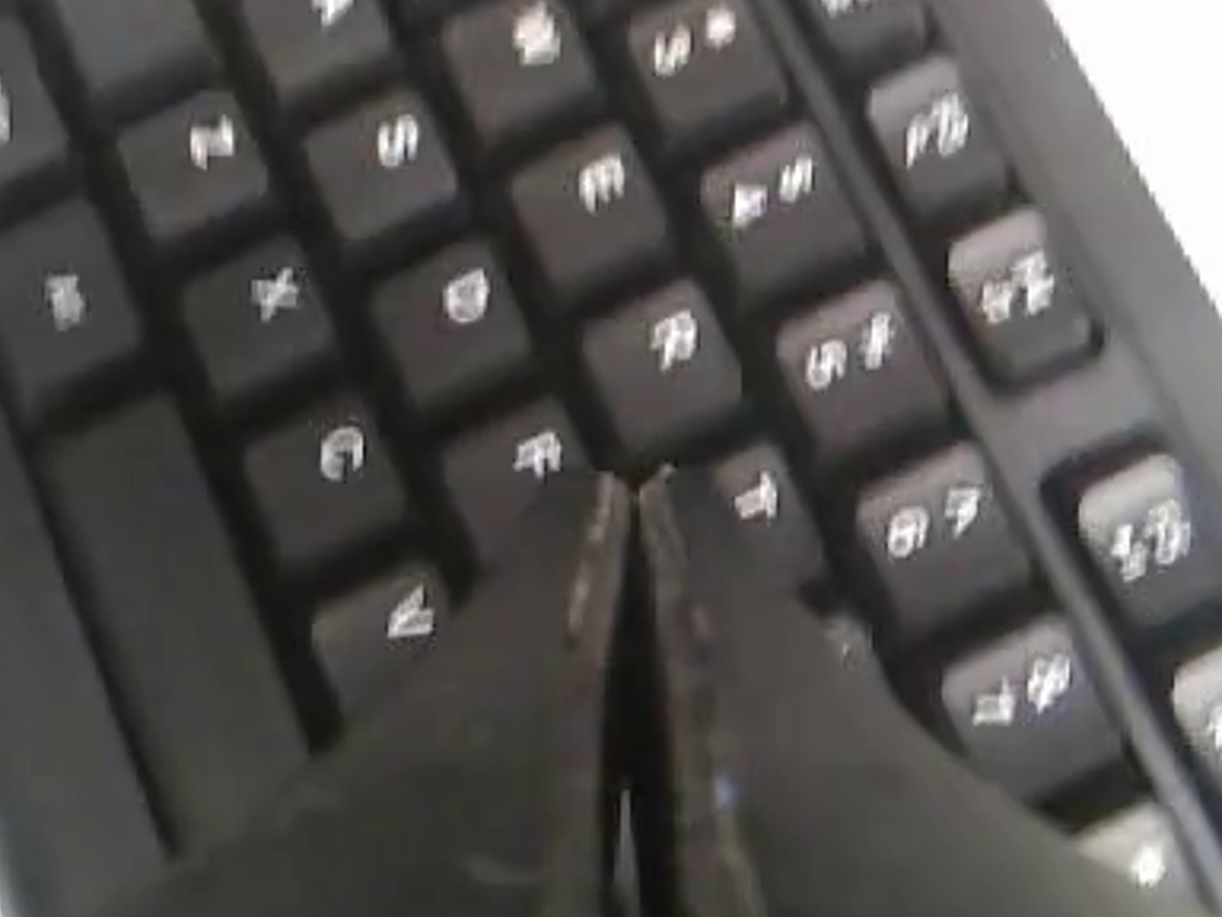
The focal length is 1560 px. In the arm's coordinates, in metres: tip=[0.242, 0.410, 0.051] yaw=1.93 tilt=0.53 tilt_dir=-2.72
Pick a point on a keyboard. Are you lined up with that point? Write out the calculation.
Keyboard: pixel (475, 55)
Spot straight below the gripper: (633, 625)
Offset right in the picture ≈ -0.018 m
Offset up in the picture ≈ 0.062 m
Picture right, in the arm's axes = (cos(yaw), sin(yaw)) = (cos(1.93), sin(1.93)) = (-0.352, 0.936)
Picture up, in the arm's axes = (-sin(yaw), cos(yaw)) = (-0.936, -0.352)
Move = offset right · picture right + offset up · picture up = -0.018 · (-0.352, 0.936) + 0.062 · (-0.936, -0.352) = (-0.052, -0.039) m
New position = tip + move = (0.242, 0.410) + (-0.052, -0.039) = (0.190, 0.371) m
Distance to move = √((-0.052)² + (-0.039)²) = 0.065 m
Lined up (within 0.02 m)? 0.065 ≥ 0.02, so no
